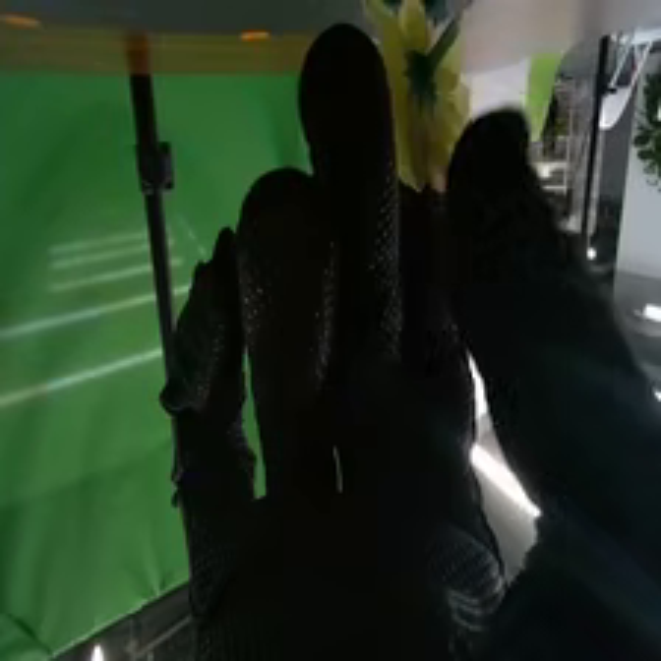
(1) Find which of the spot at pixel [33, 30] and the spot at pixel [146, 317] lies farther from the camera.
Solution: The spot at pixel [146, 317]
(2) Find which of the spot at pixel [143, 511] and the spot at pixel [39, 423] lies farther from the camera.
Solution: The spot at pixel [143, 511]
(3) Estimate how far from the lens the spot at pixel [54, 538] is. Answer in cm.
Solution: 112.0 centimeters
